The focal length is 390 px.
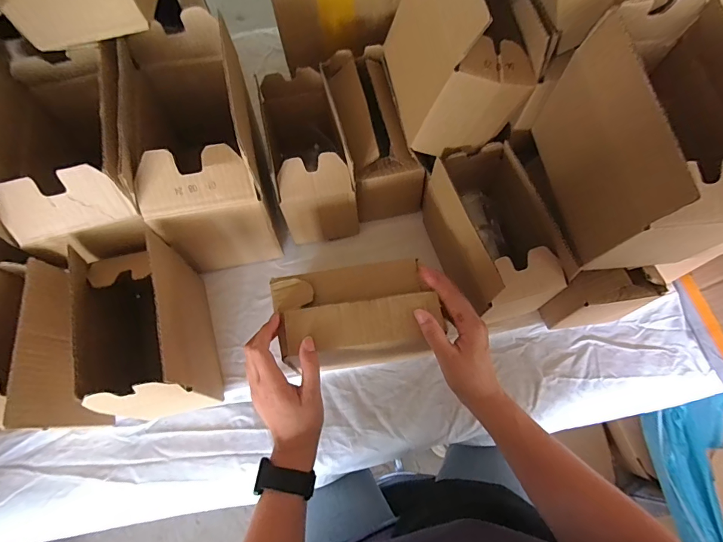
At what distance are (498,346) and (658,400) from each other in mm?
222

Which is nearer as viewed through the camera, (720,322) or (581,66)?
(581,66)

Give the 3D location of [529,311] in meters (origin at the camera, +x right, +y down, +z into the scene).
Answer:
(0.228, 0.055, 0.535)

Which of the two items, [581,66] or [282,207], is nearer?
[581,66]

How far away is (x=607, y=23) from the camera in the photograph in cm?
31.1

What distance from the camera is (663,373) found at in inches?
20.48

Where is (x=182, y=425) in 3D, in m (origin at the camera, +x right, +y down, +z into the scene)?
(-0.230, 0.198, 0.504)

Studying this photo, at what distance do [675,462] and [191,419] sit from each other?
860 mm

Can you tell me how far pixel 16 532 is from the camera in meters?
0.464

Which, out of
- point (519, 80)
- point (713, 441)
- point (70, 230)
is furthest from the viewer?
point (713, 441)

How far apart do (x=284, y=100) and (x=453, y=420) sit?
48.6 centimetres

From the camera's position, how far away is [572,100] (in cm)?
36.4

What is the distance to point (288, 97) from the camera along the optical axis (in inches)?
21.20

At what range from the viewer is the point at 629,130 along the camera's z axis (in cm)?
30.0

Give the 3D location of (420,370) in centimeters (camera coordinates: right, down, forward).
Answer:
(7.7, 13.2, 52.0)

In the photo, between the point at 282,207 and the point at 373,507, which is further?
the point at 373,507

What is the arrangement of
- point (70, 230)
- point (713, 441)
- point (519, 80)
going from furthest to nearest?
point (713, 441)
point (70, 230)
point (519, 80)

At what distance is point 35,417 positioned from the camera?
1.257 ft

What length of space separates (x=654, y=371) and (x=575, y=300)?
0.181 meters

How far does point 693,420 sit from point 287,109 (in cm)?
88.8

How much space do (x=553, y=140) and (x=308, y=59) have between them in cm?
39.4

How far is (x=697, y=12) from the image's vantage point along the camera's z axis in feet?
1.015

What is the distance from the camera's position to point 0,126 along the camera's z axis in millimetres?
430
